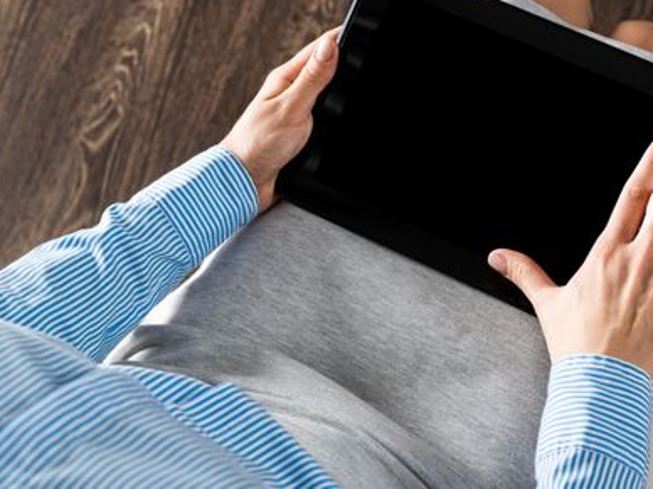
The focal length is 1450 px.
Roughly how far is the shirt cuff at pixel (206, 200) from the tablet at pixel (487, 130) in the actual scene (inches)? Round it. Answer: 7 inches.
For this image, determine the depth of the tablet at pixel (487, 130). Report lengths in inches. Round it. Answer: 37 inches.
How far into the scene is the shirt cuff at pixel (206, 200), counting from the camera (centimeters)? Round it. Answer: 94 centimeters.
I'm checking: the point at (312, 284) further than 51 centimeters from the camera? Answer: Yes.
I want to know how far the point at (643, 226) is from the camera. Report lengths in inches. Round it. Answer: 36 inches.
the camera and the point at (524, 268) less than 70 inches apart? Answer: Yes.
